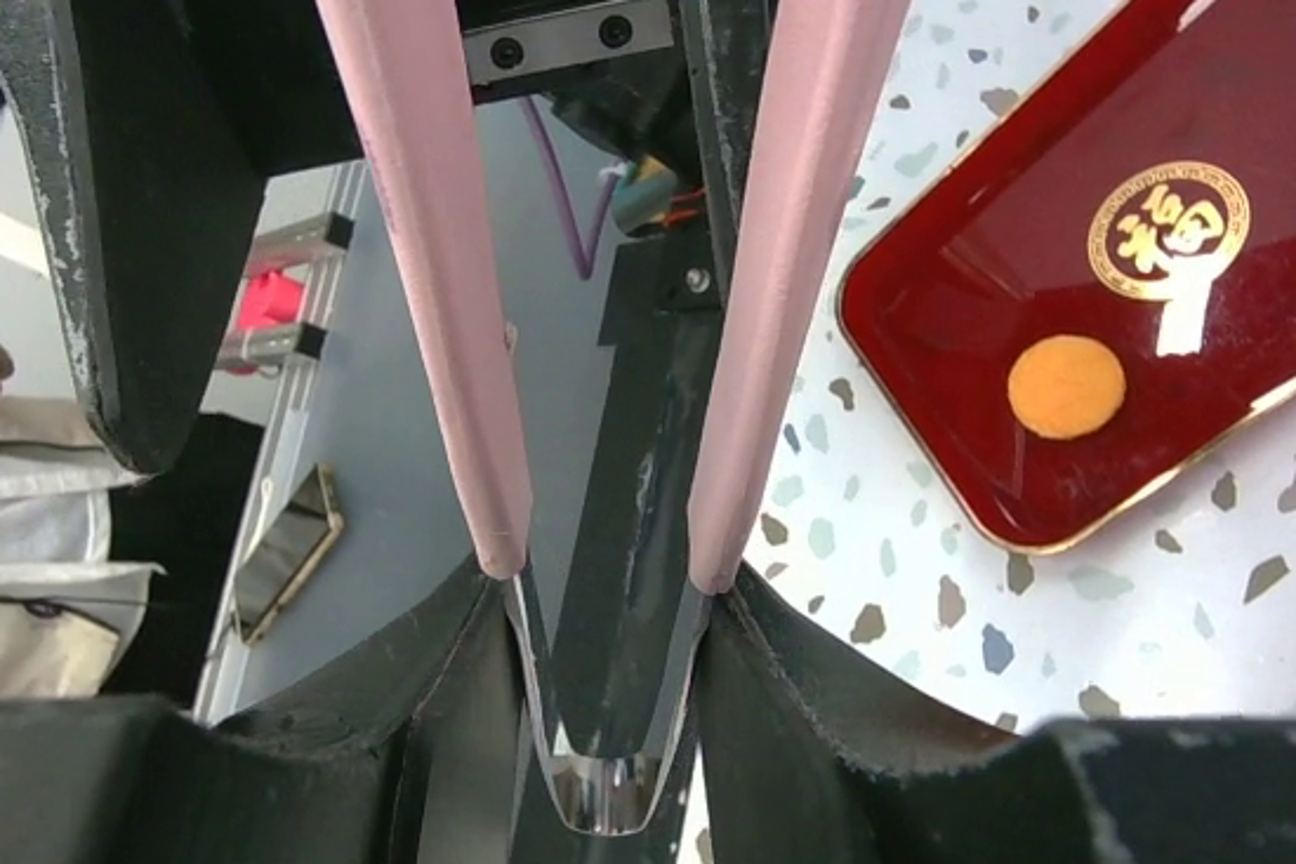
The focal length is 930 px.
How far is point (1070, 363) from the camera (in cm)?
35.8
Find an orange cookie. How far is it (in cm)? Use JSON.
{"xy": [1066, 387], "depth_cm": 35.6}
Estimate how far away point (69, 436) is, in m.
0.881
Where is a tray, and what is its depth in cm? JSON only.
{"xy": [1155, 210], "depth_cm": 35.6}
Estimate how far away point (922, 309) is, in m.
0.419
